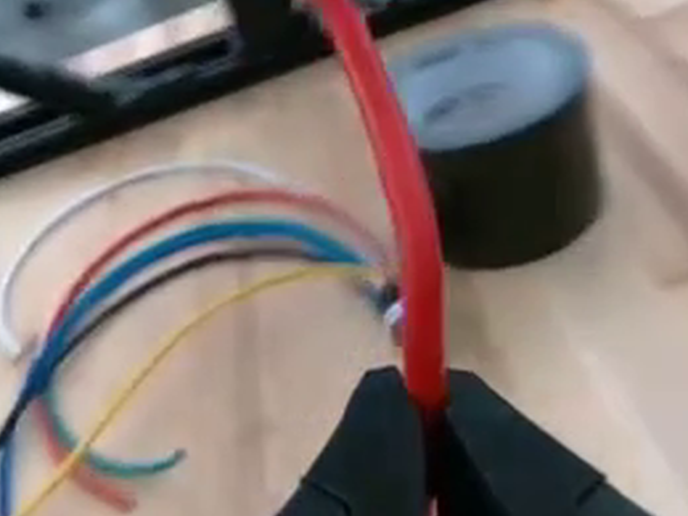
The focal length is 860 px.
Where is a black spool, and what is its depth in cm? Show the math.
Location: (488, 83)
Edge pixels: (480, 33), (544, 255)
Size in pixels = √((544 - 480)² + (255 - 33)²) = 231 px
True size ≈ 11.7 cm
Depth = focal length · true size / size in pixels = 860 · 11.7 / 231 = 43.6 cm
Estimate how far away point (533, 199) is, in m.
0.38
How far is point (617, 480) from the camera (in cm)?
30.5
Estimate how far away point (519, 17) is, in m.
0.58
